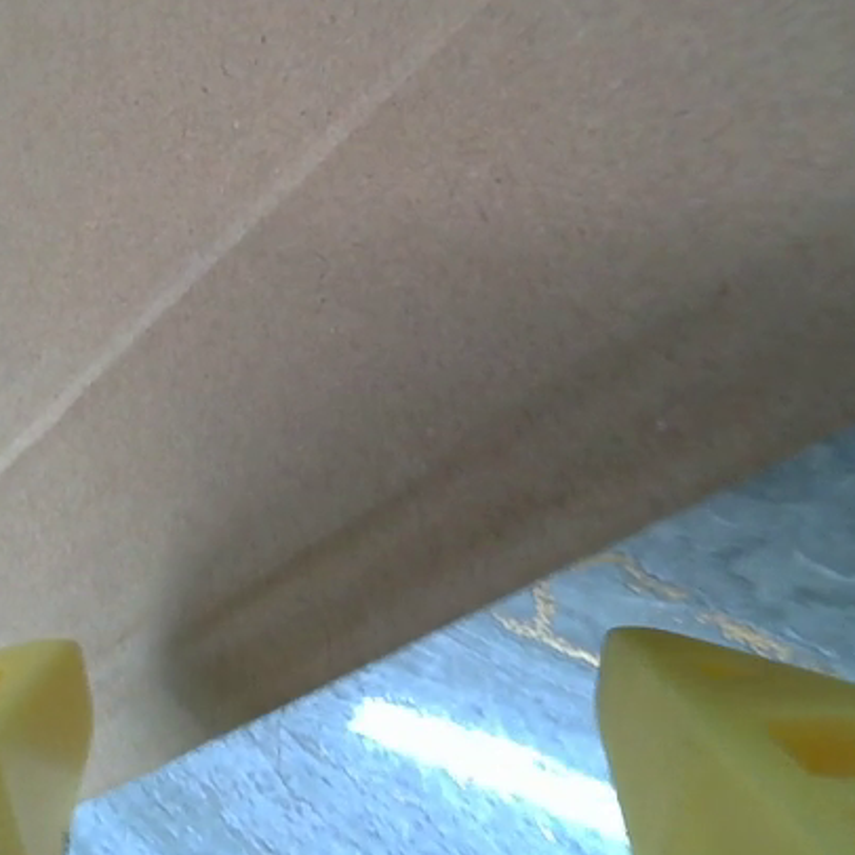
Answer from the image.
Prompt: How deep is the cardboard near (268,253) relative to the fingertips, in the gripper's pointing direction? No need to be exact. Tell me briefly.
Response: About 0.03 m, forward only.

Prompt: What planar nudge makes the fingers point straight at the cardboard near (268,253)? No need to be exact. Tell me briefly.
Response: You'd go 0.01 m to the left and 0.04 m up.

